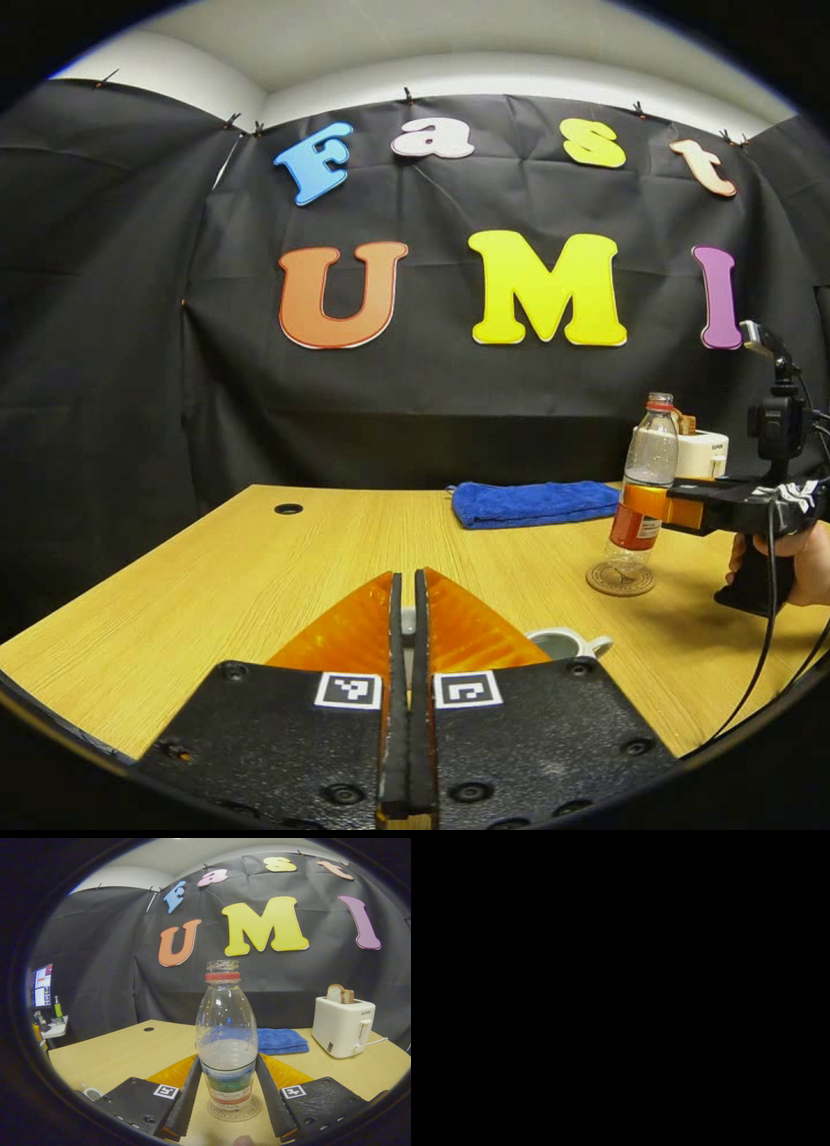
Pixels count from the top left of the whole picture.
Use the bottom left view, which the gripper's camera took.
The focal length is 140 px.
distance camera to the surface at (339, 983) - 31 centimetres
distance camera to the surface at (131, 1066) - 30 centimetres
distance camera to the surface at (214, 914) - 63 centimetres
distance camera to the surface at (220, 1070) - 10 centimetres
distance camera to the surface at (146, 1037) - 53 centimetres
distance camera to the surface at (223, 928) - 59 centimetres
